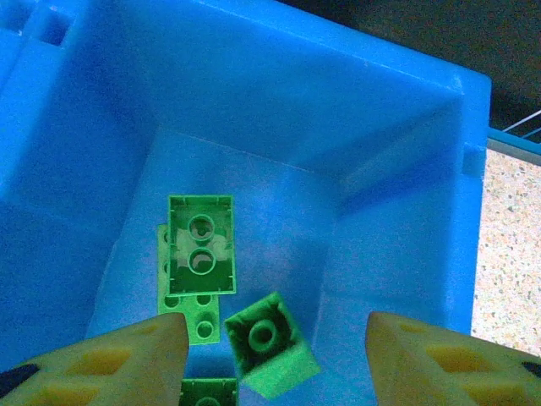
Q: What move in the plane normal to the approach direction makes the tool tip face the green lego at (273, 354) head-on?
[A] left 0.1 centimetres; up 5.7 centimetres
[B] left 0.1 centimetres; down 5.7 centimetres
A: [B]
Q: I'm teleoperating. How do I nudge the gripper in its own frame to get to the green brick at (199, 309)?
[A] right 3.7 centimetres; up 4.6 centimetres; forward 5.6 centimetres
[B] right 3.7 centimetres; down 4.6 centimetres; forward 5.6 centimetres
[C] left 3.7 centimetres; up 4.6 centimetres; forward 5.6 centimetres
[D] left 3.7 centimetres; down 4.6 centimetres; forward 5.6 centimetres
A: [D]
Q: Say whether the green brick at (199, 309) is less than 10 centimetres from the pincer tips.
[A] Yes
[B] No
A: [A]
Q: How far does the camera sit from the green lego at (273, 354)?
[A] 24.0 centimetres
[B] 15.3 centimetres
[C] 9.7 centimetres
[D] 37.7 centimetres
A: [B]
